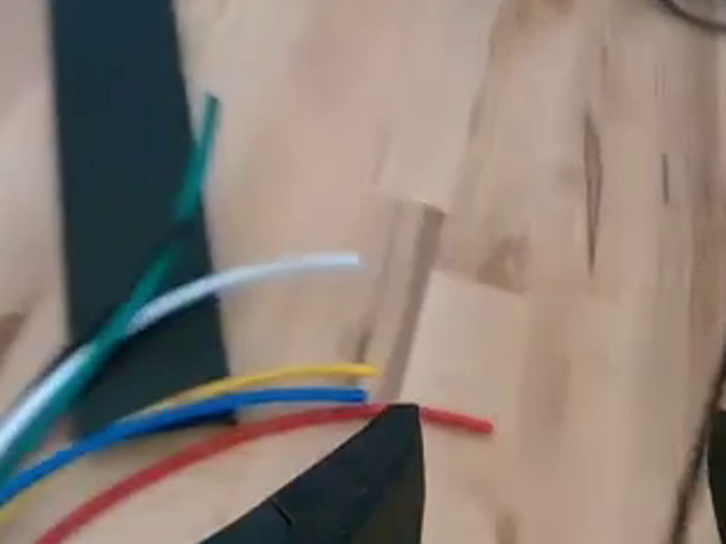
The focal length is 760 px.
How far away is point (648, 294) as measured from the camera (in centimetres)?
33.1

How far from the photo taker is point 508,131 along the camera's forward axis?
372 mm

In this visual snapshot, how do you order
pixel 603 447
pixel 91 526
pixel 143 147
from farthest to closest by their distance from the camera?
pixel 143 147 → pixel 603 447 → pixel 91 526

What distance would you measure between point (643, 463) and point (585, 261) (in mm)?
97

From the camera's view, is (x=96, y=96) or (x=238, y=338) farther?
(x=96, y=96)

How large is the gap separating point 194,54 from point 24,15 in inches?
2.77

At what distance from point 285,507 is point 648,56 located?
1.353 feet

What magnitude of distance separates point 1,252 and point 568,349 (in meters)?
0.220

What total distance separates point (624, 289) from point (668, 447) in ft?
0.250

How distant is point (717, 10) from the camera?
453 mm

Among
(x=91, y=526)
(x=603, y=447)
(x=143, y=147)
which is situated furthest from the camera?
(x=143, y=147)

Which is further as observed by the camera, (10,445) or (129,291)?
(129,291)

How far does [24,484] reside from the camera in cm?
25.3

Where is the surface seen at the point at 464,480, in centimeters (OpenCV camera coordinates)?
(3.8, 7.7, 27.6)

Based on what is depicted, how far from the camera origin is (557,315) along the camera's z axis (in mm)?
319

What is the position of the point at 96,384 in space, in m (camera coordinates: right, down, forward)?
(-0.088, 0.039, 0.274)

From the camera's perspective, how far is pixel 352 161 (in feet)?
1.144

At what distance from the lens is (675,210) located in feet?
1.184

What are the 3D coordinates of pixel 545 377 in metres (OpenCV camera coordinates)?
(0.075, 0.043, 0.302)

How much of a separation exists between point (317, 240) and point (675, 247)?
170mm

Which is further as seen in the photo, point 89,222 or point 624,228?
point 624,228

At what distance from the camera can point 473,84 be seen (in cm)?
38.5

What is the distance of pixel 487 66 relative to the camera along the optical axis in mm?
395
